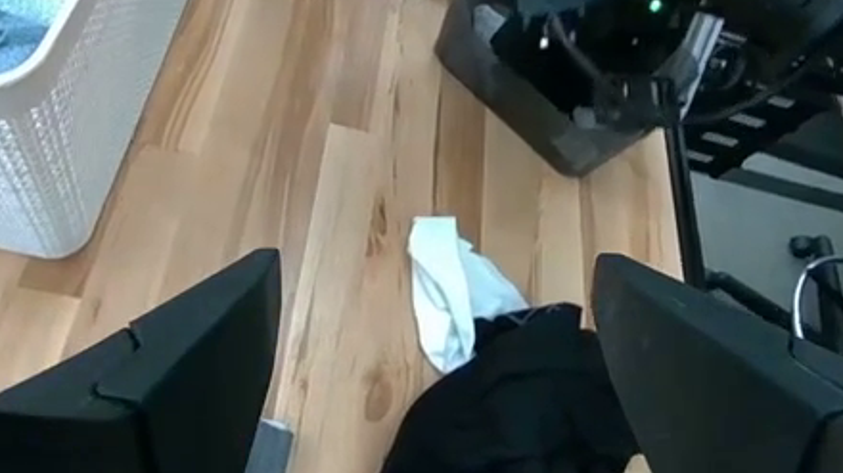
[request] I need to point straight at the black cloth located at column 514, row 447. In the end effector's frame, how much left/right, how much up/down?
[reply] right: 6.6 centimeters and down: 21.6 centimeters
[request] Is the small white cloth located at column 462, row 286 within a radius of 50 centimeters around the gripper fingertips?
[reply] yes
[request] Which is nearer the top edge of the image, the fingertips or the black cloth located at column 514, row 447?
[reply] the fingertips
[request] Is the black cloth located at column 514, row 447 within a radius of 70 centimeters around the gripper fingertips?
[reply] yes
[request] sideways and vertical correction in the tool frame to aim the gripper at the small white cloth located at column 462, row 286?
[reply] right: 4.4 centimeters and down: 16.0 centimeters
